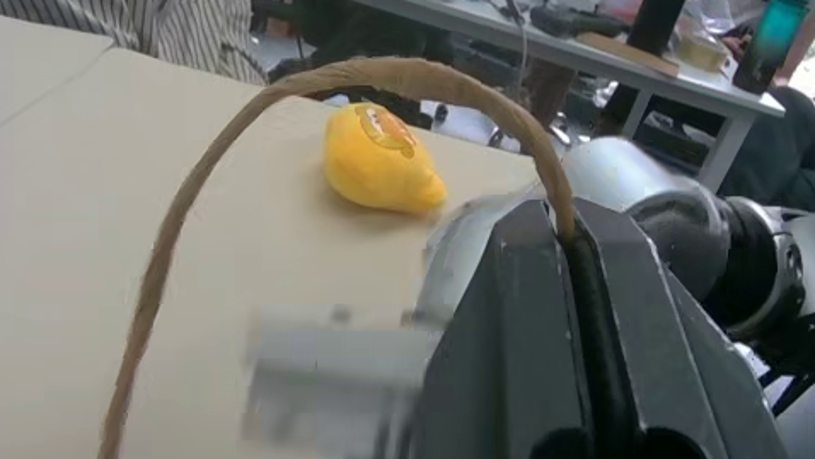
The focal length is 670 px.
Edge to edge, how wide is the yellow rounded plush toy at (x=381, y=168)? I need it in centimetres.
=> 7 centimetres
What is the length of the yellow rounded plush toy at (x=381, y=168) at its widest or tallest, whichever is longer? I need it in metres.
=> 0.10 metres
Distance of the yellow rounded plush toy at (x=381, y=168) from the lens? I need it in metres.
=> 0.49 metres
